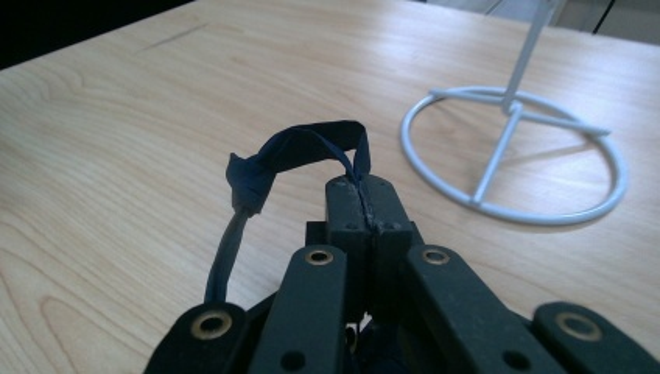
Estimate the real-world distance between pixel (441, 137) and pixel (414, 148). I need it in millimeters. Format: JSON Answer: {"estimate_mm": 24}
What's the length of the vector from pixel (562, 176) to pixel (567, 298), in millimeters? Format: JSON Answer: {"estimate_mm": 86}
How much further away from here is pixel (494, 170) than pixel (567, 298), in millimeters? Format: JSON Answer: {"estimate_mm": 38}
